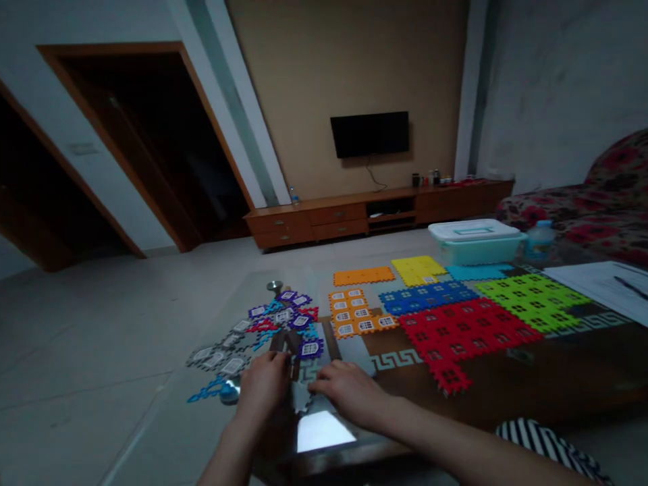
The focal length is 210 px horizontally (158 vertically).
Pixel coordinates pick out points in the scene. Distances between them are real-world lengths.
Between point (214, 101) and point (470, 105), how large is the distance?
86.24 inches

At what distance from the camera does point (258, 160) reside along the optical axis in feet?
6.36

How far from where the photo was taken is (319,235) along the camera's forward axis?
2.04 m

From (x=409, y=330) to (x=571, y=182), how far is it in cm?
228.2

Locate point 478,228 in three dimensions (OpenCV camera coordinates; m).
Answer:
(0.520, -0.065, 0.660)

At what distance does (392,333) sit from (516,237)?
594 mm

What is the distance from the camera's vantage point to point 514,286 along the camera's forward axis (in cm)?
52.0

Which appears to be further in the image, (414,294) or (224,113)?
(224,113)

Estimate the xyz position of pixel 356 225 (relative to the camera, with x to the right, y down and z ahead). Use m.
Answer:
(0.311, -0.223, 2.001)

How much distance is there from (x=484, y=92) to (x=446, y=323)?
2736 mm

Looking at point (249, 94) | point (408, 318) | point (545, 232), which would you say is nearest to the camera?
point (408, 318)

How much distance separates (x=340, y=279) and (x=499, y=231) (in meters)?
0.56

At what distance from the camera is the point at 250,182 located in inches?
80.81

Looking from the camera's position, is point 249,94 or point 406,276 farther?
point 249,94

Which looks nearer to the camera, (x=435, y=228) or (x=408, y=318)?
(x=408, y=318)

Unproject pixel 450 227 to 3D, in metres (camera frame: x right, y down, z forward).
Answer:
(0.452, -0.075, 0.711)

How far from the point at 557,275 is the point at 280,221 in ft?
5.61

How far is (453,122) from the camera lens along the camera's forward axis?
2.90 metres

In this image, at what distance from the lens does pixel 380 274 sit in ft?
2.29

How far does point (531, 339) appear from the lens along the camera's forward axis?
1.198 feet

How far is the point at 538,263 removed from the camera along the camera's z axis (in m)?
0.62

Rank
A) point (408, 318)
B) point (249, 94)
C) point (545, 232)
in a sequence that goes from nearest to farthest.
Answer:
point (408, 318) < point (545, 232) < point (249, 94)

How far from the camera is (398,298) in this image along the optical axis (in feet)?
1.84
